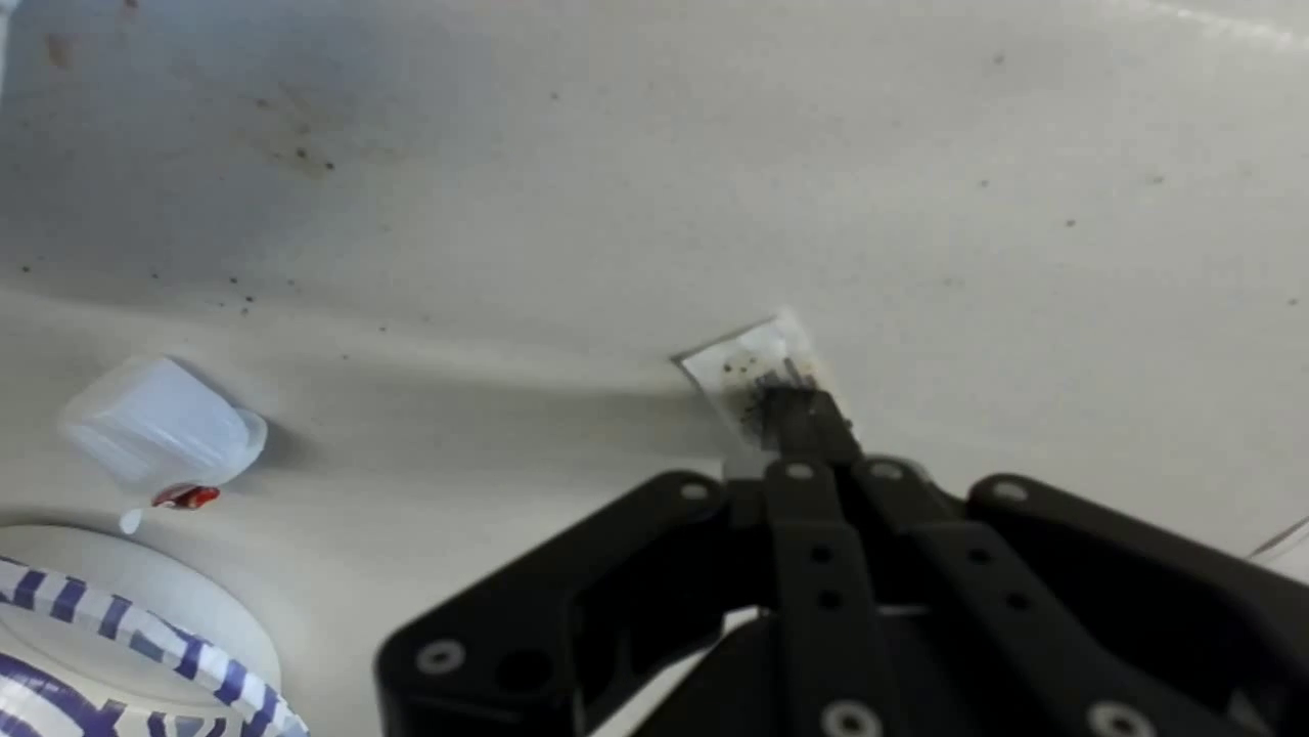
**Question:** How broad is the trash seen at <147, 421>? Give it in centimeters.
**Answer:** Maybe 3.6 centimeters.

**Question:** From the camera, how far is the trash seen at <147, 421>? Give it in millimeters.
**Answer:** It's about 168 millimeters away.

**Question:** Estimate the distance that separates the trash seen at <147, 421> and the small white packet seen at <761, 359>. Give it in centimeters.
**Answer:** Approximately 13.8 centimeters.

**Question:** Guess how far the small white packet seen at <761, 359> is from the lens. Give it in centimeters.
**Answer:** Roughly 16.5 centimeters from the viewpoint.

